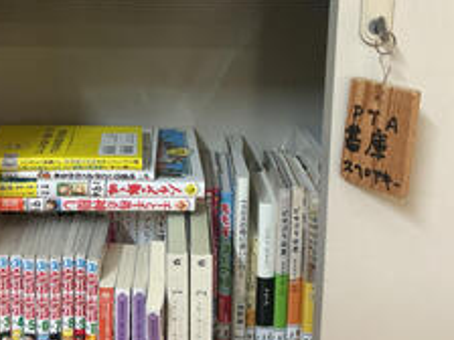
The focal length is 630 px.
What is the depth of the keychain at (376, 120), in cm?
53.6
